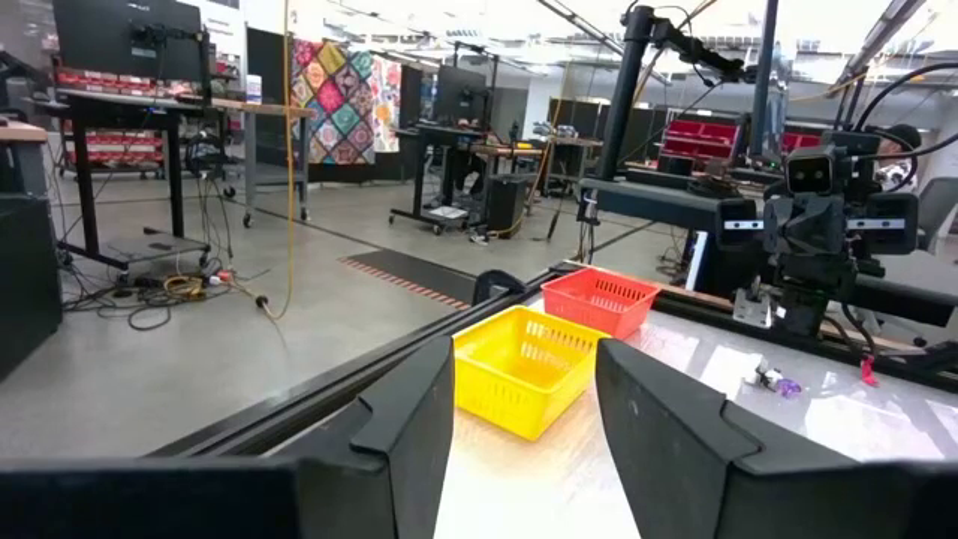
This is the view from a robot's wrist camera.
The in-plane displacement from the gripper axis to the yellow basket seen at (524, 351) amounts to 1 inch to the right and 8 inches down.
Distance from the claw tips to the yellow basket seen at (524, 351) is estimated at 17 inches.
